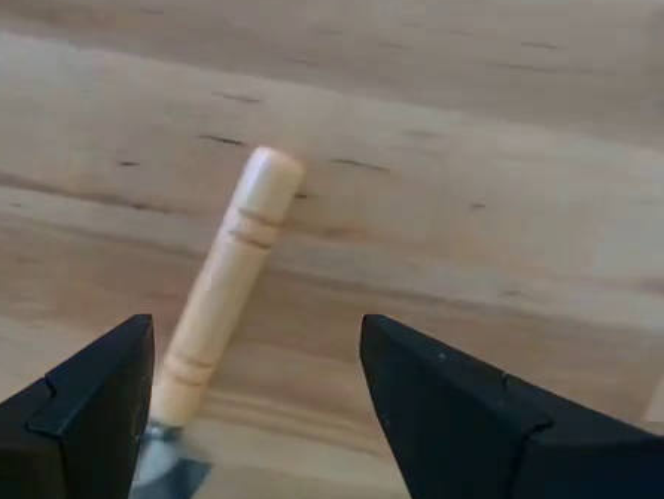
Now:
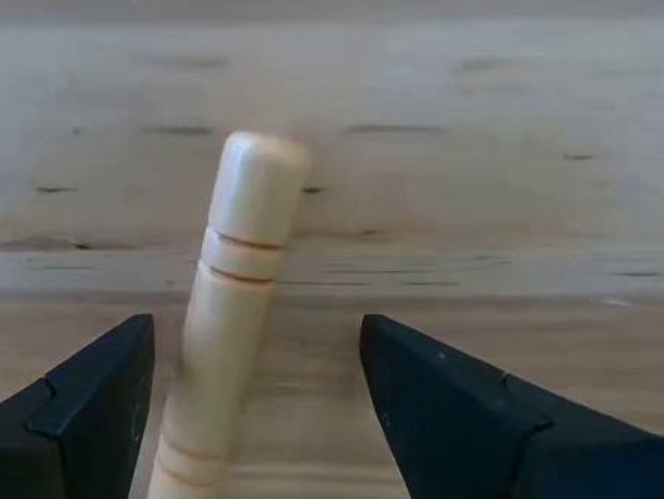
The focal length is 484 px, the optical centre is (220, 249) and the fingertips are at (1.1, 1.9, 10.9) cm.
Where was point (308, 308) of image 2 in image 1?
[286, 278]
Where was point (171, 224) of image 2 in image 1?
[202, 202]
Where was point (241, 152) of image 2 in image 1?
[262, 160]
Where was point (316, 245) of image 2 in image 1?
[298, 234]
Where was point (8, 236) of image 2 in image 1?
[88, 190]
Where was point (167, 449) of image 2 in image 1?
[173, 359]
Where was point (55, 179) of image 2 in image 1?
[132, 158]
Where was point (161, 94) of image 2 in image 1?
[216, 114]
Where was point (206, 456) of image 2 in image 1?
[201, 364]
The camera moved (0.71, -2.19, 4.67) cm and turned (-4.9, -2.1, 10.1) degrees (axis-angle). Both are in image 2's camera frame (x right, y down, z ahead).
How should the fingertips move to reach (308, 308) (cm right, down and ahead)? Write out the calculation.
Match in image 1: (286, 278)
Lens distortion: small
Corrected for the turn = (286, 278) rotated by (4.9, 2.1, -10.1) degrees = (305, 223)
Parallax in y = 223 - 308 = -85 px
Pixels from centre = 223 - 249 = -26 px
Depth = (focal length · move down - pixels from centre · move ahead) / parallax = (484 · (-2.19) - (-26) · 4.67) / (-85) = (-1059.96 - (-121.42)) / (-85) = -938.54 / (-85) = 11.0 cm
Right of the camera = (x - centre x) · depth / focal length = (308 - 220) · 11.0 / 484 = 2.0 cm
Down from the camera = (y - centre y) · depth / focal length = (308 - 249) · 11.0 / 484 = 1.3 cm
Offset = (right, down, depth) - fingertips = (2.0, 1.3, 11.0) - (1.1, 1.9, 10.9) = (0.9, -0.6, 0.1) cm
Between the fingers? yes
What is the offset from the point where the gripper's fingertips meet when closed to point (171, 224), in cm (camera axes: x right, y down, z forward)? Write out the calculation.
Match in image 1: (202, 202)
Lens distortion: small
Corrected for the turn = (202, 202) rotated by (4.9, 2.1, -10.1) degrees = (208, 162)
Parallax in y = 162 - 224 = -62 px
Pixels from centre = 162 - 249 = -87 px
Depth = (focal length · move down - pixels from centre · move ahead) / parallax = (484 · (-2.19) - (-87) · 4.67) / (-62) = (-1059.96 - (-406.29)) / (-62) = -653.67 / (-62) = 10.5 cm
Right of the camera = (x - centre x) · depth / focal length = (171 - 220) · 10.5 / 484 = -1.1 cm
Down from the camera = (y - centre y) · depth / focal length = (224 - 249) · 10.5 / 484 = -0.5 cm
Offset = (right, down, depth) - fingertips = (-1.1, -0.5, 10.5) - (1.1, 1.9, 10.9) = (-2.2, -2.4, -0.4) cm
Between the fingers? no
